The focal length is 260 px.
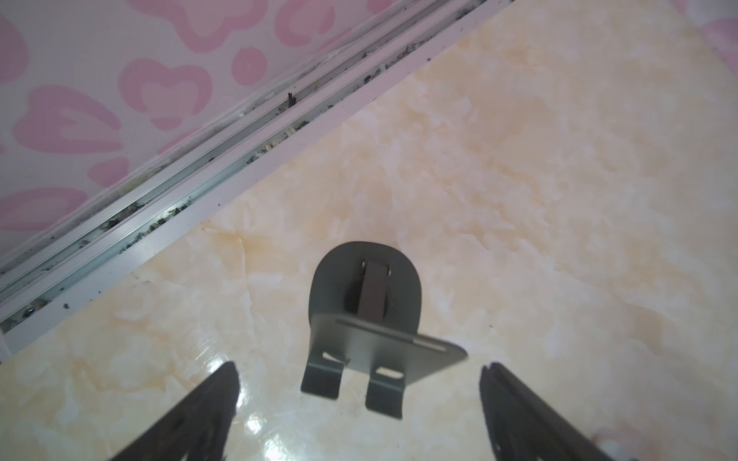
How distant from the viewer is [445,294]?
19.4cm

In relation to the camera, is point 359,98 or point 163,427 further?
point 359,98

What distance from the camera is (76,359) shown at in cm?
17.5

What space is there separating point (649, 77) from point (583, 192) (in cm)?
12.5

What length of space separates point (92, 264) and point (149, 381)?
0.356 feet

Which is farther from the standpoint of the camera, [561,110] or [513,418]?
[561,110]

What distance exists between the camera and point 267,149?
223 mm

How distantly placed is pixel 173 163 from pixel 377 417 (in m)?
0.268

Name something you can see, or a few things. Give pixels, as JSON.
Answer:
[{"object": "empty stand", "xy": [365, 315]}]

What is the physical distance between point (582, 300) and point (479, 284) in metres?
0.083

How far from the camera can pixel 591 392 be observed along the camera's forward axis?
0.625ft

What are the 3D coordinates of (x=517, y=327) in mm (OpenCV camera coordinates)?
(120, 68, 194)

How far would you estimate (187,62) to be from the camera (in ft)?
0.628

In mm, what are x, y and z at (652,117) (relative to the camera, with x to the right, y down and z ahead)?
(256, -92, 224)

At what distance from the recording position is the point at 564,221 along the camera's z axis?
0.207 metres

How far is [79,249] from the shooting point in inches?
8.79

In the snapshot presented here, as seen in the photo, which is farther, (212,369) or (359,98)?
(359,98)

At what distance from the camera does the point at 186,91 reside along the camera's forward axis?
209mm
